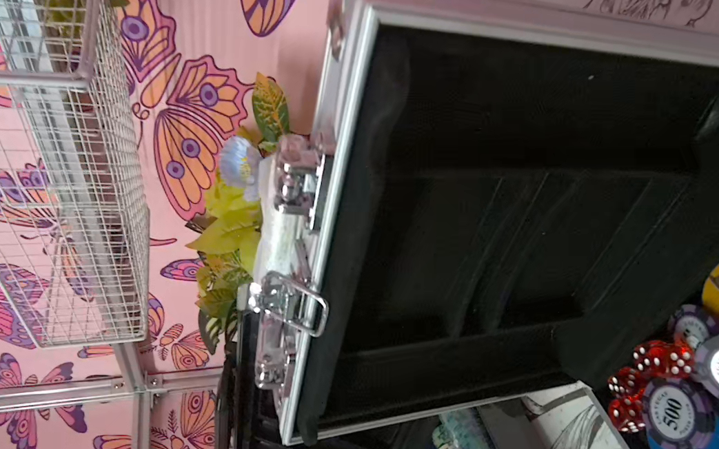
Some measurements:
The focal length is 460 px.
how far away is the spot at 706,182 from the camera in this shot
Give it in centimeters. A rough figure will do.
Somewhere near 22 cm.
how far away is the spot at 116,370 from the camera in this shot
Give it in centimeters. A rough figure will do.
Somewhere near 85 cm.
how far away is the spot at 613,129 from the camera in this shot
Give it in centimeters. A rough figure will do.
Somewhere near 21 cm.
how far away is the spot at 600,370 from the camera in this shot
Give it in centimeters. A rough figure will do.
Somewhere near 28 cm.
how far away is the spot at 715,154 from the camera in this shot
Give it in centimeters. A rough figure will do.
Somewhere near 22 cm.
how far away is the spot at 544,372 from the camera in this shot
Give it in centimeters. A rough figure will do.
Somewhere near 29 cm.
